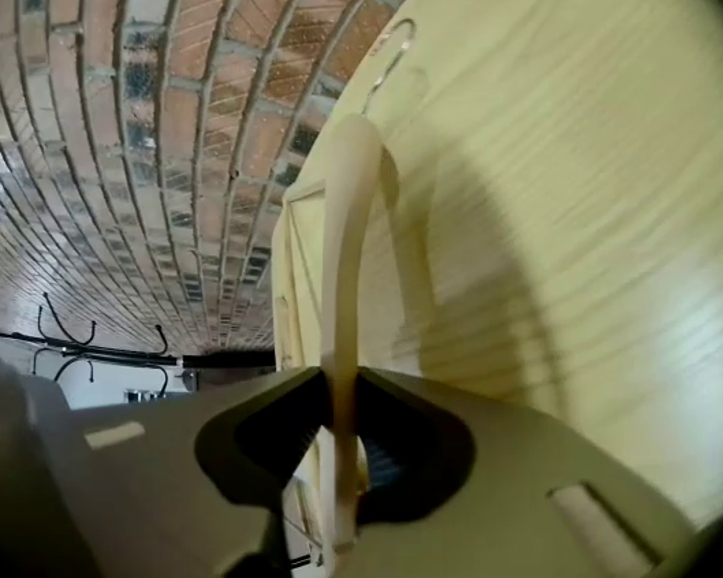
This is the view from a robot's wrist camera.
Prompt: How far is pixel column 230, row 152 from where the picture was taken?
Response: 223 mm

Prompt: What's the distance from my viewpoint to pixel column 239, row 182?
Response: 276 mm

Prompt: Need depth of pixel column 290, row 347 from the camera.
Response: 262 mm

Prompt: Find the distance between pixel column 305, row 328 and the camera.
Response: 245 mm

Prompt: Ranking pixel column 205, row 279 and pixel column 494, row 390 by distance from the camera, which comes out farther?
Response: pixel column 205, row 279

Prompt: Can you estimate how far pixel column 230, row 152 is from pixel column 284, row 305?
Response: 241 mm

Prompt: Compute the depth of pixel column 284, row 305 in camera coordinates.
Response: 288 mm

